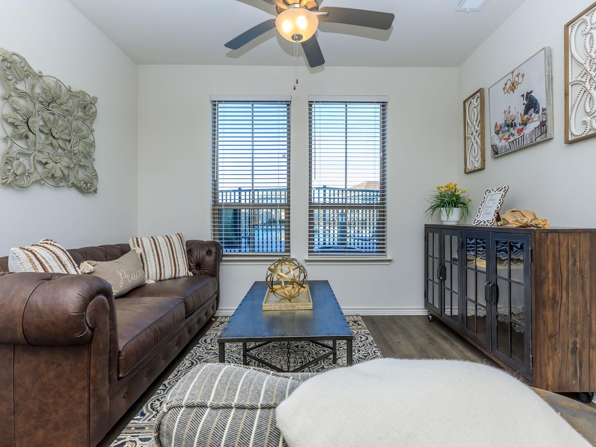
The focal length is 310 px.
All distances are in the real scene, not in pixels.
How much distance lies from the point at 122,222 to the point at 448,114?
3.72 metres

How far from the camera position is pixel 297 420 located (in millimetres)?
344

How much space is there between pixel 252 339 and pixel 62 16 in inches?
112

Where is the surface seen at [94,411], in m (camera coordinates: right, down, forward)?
(-0.87, 0.80, 1.38)

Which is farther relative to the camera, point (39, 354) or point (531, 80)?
point (531, 80)

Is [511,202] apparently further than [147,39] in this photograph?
No

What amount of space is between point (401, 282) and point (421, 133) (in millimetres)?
1700

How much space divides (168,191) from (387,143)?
8.24 ft

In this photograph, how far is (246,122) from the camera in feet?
11.6

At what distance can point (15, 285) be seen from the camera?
1.30 meters

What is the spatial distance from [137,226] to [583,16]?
13.6 ft

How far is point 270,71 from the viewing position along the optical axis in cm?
348

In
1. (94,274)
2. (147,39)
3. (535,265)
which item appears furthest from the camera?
(147,39)

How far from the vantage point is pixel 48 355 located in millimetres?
1342

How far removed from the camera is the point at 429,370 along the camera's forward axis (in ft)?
1.18

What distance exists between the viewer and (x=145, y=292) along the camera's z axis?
2.42 meters

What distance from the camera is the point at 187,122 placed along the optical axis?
353cm

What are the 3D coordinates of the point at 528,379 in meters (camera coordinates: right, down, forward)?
(1.34, 0.91, 1.75)

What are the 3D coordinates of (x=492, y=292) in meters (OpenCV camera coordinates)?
(1.34, 0.47, 2.09)

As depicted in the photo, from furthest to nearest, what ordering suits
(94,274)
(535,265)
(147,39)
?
(147,39)
(94,274)
(535,265)

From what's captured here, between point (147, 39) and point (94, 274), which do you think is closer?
point (94, 274)

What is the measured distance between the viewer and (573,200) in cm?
192

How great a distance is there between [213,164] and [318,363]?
94.8 inches
